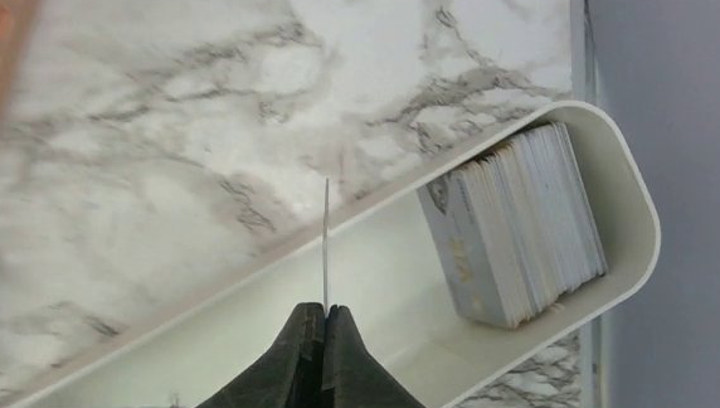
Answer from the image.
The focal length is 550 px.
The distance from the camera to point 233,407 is 8 centimetres.
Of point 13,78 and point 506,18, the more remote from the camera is point 506,18.
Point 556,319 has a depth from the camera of 27 centimetres.
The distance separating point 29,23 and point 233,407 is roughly 28 centimetres.
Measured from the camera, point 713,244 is 32 centimetres away.
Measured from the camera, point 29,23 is 28 centimetres away.
